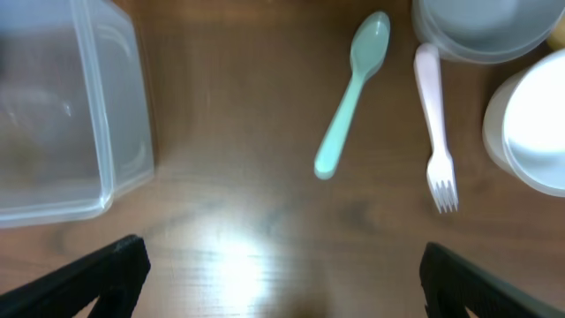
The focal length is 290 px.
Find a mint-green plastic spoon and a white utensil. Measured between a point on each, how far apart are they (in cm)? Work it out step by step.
Mint-green plastic spoon: pixel (369, 44), depth: about 27.2 cm
White utensil: pixel (426, 62), depth: about 27.3 cm
Offset in the image plane: about 5.8 cm
Depth offset = 27.3 - 27.2 = 0.1 cm
Distance = sqrt(offset in the image plane^2 + depth offset^2) = sqrt(5.8^2 + 0.1^2) = 5.8 cm
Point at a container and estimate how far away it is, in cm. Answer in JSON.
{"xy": [77, 153], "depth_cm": 30.3}
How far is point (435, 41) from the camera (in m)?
0.26
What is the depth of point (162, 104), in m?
0.29
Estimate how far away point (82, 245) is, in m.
0.32
